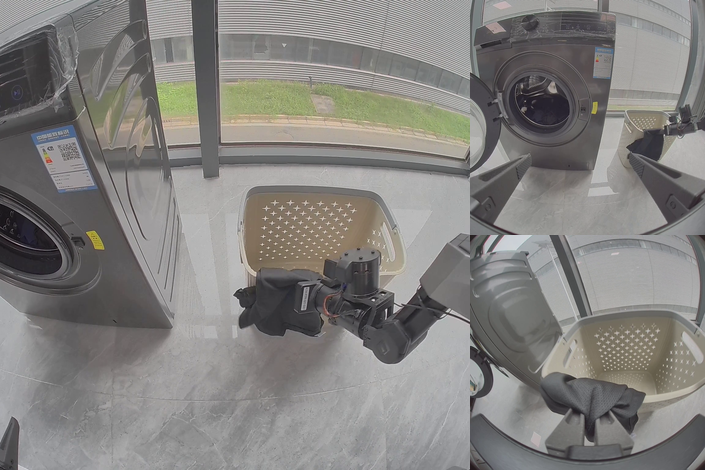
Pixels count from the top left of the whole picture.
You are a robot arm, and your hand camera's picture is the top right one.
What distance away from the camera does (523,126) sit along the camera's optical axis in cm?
46.7

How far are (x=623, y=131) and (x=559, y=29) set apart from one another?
69.8 cm

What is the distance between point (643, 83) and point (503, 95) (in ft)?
4.597

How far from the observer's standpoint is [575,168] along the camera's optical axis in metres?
0.651

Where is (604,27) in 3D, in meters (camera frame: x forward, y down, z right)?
(0.264, -0.287, 0.063)

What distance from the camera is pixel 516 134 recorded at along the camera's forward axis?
0.486 m

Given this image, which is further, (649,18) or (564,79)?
(649,18)

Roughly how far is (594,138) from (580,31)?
1.471 ft

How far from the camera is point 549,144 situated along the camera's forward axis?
20.77 inches

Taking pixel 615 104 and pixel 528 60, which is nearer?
pixel 528 60

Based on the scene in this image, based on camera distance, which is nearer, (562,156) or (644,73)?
(562,156)

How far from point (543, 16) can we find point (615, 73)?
0.991m

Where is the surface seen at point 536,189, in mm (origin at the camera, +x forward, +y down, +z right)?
(521, 438, -284)

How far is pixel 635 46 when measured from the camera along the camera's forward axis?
3.074ft

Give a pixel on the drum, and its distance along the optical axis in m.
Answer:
[544, 104], 0.584 m

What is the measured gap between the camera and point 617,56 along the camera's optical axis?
0.989 metres

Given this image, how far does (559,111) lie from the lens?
0.584 meters

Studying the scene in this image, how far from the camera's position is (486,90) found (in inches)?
11.55
